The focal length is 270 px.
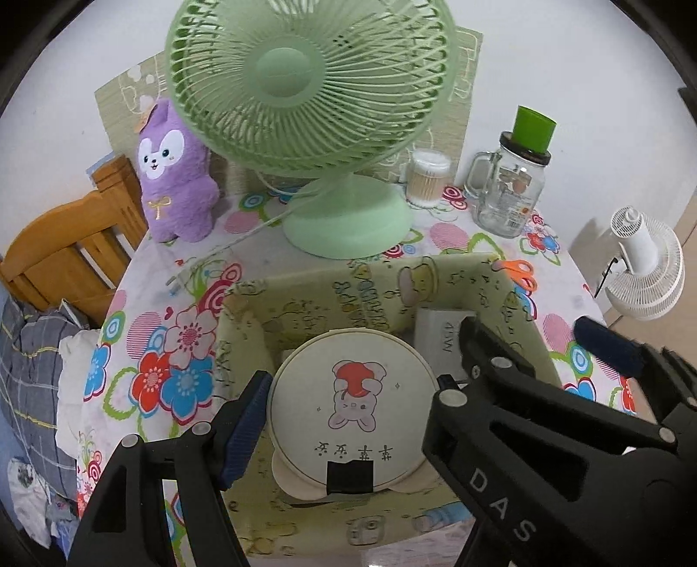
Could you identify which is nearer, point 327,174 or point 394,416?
point 394,416

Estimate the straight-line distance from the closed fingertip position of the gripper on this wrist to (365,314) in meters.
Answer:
0.075

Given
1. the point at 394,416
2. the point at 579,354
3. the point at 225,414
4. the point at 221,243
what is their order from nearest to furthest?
the point at 225,414, the point at 394,416, the point at 579,354, the point at 221,243

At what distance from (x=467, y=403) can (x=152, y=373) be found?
0.295 metres

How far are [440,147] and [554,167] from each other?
26.7 cm

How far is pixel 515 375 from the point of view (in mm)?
73

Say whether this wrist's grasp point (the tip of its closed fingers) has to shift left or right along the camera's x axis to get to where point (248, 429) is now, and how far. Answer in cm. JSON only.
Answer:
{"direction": "left", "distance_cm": 3.6}

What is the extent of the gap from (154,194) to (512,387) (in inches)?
16.00

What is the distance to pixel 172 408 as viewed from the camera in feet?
0.665

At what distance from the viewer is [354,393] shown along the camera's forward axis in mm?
106

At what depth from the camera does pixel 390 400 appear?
104mm

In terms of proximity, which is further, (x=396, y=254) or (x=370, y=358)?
(x=396, y=254)

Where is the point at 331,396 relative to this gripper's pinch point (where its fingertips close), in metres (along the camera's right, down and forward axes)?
(-0.008, 0.003, -0.025)

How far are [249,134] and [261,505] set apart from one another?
9.28 inches

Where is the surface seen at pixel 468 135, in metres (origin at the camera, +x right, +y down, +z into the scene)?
(0.191, -0.275, 0.342)

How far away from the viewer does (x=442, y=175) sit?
32.2 cm

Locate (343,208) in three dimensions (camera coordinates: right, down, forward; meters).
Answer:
(-0.010, -0.120, 0.320)

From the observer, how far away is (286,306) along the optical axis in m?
0.181

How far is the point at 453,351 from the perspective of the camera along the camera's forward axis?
0.619ft

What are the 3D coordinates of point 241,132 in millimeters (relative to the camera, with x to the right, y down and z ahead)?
(-80, -126, 153)

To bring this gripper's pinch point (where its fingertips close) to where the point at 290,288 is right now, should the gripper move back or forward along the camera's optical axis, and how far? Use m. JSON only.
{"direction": "forward", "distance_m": 0.037}

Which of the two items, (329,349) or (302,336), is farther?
(302,336)

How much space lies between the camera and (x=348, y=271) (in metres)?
0.169

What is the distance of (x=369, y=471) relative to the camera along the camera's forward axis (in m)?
0.087

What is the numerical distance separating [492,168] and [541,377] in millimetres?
274

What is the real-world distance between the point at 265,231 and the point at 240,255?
50 millimetres

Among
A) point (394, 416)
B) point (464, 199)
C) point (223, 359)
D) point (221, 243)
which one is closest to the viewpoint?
point (394, 416)
